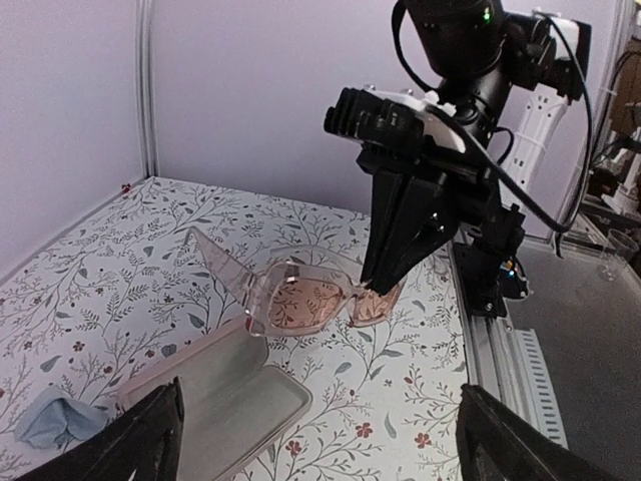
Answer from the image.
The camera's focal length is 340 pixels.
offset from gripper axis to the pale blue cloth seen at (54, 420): Left 26.7 centimeters, then down 18.4 centimeters
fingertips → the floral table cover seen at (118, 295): 43.8 centimeters
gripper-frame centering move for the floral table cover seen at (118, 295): Left 28.5 centimeters, then down 17.2 centimeters
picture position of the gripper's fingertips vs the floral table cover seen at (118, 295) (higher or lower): Lower
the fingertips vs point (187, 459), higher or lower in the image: Higher
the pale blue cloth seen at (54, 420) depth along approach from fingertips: 7.2 centimeters
